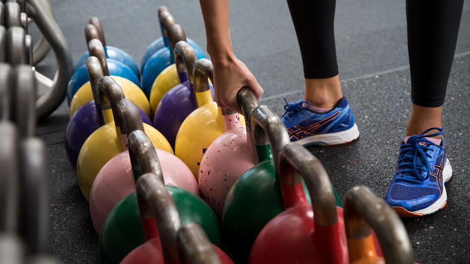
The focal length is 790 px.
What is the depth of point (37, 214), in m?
0.879
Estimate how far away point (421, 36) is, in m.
1.580
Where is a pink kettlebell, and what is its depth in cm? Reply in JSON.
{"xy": [125, 165], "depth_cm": 153.5}
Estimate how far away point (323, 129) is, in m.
1.918
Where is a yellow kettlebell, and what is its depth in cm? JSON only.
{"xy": [108, 137], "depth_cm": 168.5}
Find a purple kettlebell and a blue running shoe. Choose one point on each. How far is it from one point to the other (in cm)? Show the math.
Purple kettlebell: at (88, 114), depth ≈ 185.1 cm
Blue running shoe: at (420, 177), depth ≈ 161.4 cm
Difference in the image plane ≈ 73.8 cm
Depth difference = 185.1 - 161.4 = 23.7 cm
Straight-line distance = √(difference in the image plane² + depth difference²) = √(73.8² + 23.7²) = 77.5 cm
